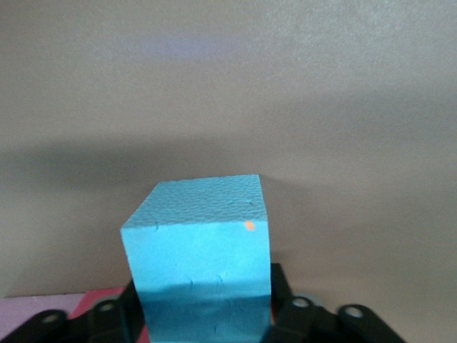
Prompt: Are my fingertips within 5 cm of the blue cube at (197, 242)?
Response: no

